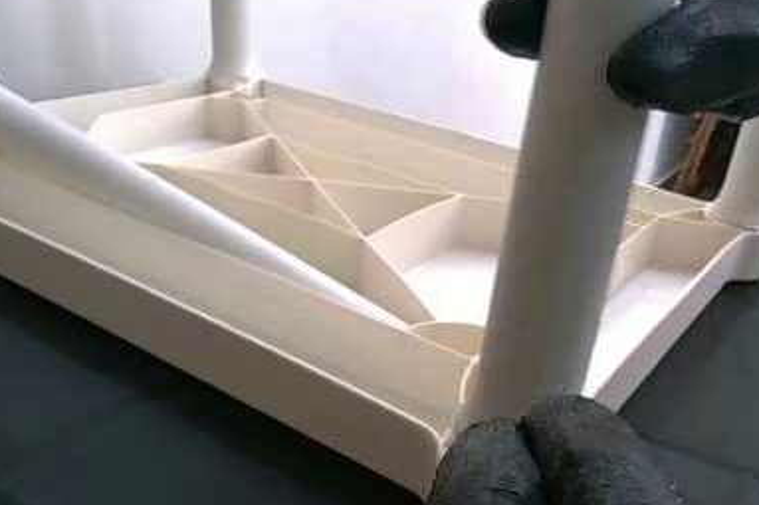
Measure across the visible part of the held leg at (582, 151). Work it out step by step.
Actual size ≈ 3.1 cm
Edge pixels: (524, 138), (634, 163)
Apparent size = √((634 - 524)² + (163 - 138)²) = 113 px
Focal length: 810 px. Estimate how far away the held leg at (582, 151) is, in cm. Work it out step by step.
Distance from the camera = focal length × actual size / apparent size = 810 × 3.1 / 113 = 22.2 cm
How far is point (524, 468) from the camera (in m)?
0.08
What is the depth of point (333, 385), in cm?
29.5
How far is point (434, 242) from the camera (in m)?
0.51
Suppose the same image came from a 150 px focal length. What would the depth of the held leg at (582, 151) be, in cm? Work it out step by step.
Distance from the camera = focal length × actual size / apparent size = 150 × 3.1 / 113 = 4.1 cm
